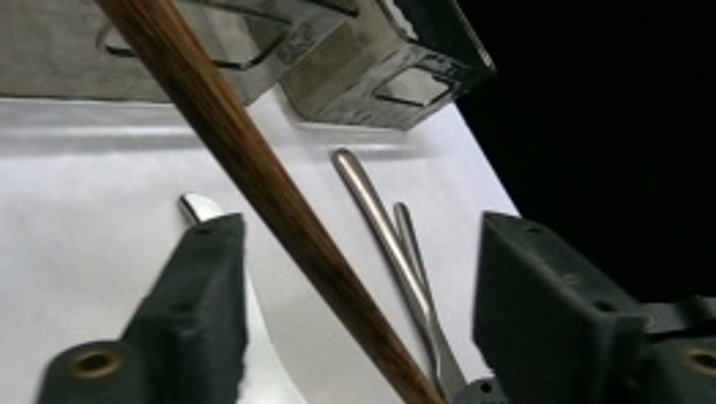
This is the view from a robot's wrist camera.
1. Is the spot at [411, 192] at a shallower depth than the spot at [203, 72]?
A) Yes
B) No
B) No
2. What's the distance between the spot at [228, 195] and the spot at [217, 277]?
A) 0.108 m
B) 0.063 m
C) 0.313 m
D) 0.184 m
D) 0.184 m
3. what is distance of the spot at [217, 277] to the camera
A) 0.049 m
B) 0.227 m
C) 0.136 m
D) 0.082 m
D) 0.082 m
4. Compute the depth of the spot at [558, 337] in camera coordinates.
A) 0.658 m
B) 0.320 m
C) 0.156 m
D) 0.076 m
D) 0.076 m
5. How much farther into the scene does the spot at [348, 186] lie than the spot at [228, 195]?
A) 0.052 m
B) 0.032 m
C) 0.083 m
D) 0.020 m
C) 0.083 m
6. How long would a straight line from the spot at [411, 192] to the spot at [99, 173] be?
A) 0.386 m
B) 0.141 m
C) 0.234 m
C) 0.234 m
